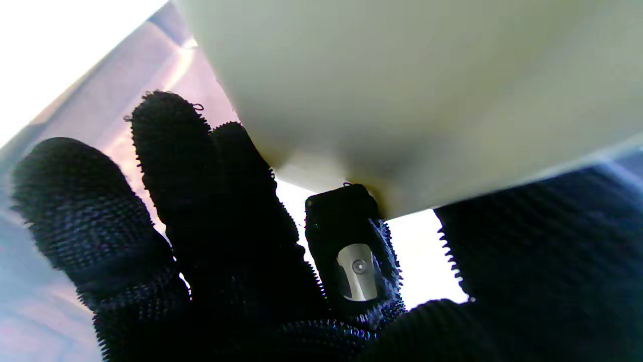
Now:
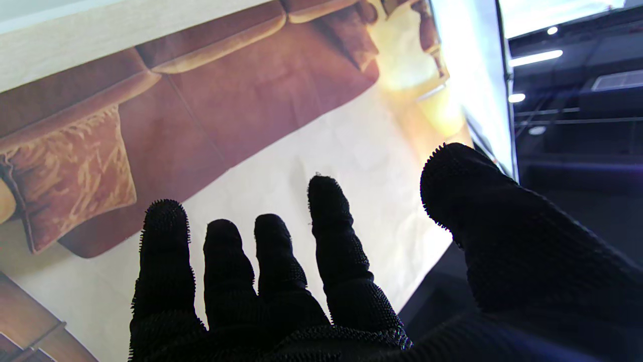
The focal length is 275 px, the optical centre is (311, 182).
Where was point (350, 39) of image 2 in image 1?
out of view
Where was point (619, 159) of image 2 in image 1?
out of view
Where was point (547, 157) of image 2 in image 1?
out of view
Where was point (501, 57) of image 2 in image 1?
out of view
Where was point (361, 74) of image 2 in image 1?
out of view
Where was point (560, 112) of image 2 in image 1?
out of view
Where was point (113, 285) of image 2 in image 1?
hidden
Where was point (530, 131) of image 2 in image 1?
out of view
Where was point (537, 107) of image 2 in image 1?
out of view
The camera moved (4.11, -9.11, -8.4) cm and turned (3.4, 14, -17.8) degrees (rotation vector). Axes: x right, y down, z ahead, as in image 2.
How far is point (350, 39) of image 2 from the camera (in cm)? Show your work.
In image 1: out of view, so can't triangulate
Depth: about 90.4 cm
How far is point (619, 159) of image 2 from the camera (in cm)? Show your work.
In image 1: out of view, so can't triangulate
Depth: about 276.7 cm
